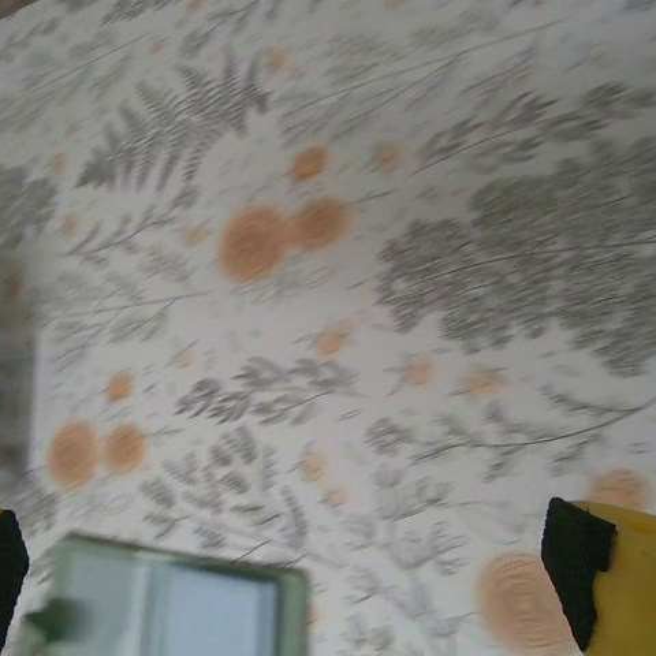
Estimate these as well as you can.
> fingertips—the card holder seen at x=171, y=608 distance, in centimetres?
21.6
